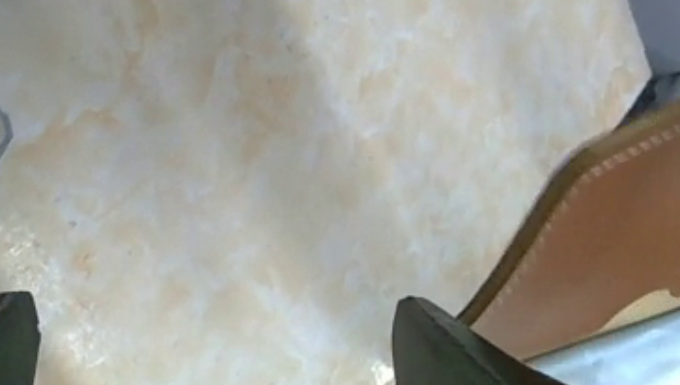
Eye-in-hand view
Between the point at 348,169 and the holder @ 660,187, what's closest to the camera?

holder @ 660,187

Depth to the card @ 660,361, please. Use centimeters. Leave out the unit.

19.3

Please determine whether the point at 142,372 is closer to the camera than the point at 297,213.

Yes.

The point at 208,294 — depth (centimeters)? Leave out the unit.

37.2

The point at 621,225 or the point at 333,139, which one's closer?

point at 621,225

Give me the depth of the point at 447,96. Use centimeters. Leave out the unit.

51.6

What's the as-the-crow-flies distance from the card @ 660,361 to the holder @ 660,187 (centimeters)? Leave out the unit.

6.2

